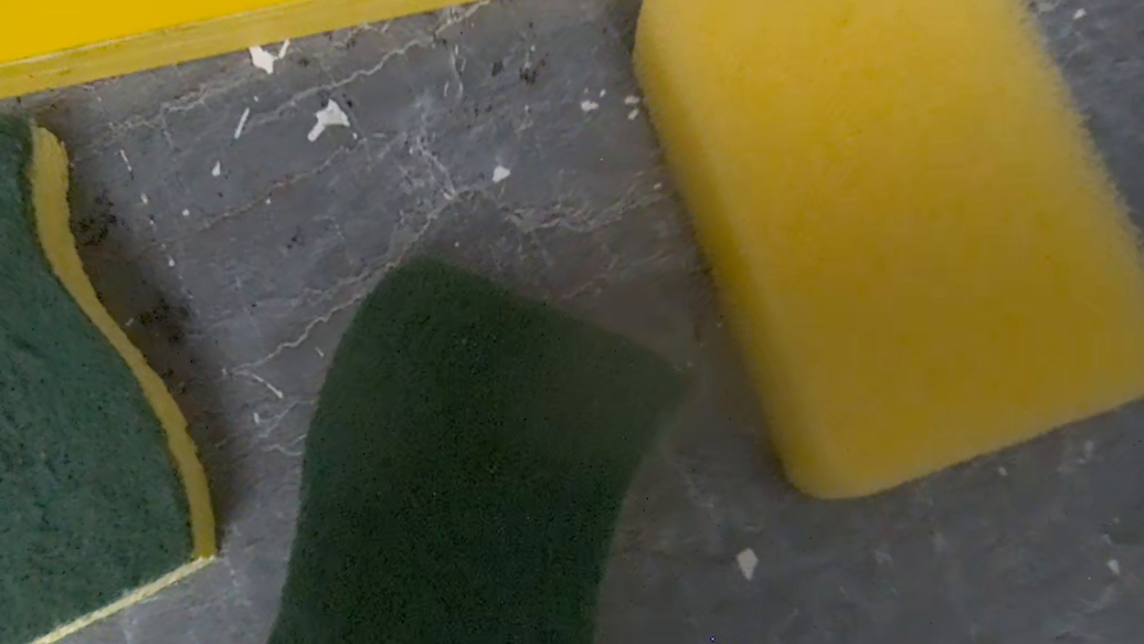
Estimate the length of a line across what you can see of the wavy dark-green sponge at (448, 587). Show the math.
Actual span ≈ 6.5 cm
Edge pixels: (295, 539), (595, 634)
Span in pixels = √((595 - 295)² + (634 - 539)²) = 315 px
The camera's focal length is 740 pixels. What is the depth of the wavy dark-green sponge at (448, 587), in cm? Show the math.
Depth = focal length × actual span / span in pixels = 740 × 6.5 / 315 = 15.3 cm
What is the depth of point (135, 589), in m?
0.157
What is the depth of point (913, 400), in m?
0.141
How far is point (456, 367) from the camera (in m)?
0.159
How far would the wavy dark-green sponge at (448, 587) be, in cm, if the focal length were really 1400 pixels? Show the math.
Depth = focal length × actual span / span in pixels = 1400 × 6.5 / 315 = 28.9 cm
